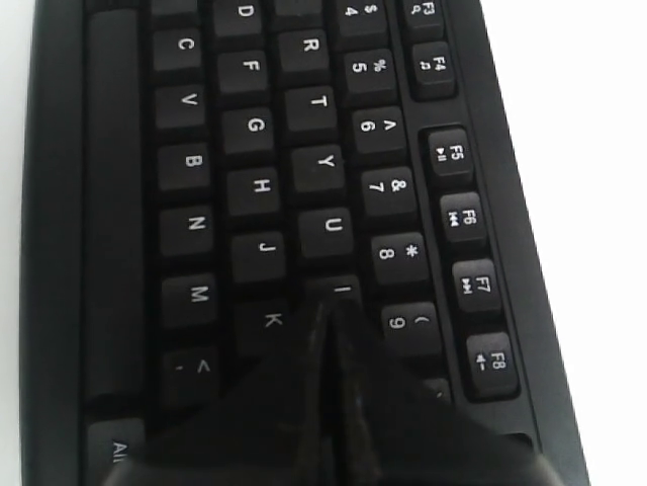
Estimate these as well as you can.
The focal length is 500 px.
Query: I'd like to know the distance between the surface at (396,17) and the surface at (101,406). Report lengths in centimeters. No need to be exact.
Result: 14 centimeters
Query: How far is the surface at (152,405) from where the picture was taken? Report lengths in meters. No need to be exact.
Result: 0.12 meters
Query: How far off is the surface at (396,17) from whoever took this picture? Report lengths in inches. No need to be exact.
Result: 6 inches
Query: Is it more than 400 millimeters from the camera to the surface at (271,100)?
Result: No
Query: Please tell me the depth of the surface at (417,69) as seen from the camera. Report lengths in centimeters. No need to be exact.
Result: 15 centimeters
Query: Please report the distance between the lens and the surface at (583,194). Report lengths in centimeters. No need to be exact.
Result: 16 centimeters
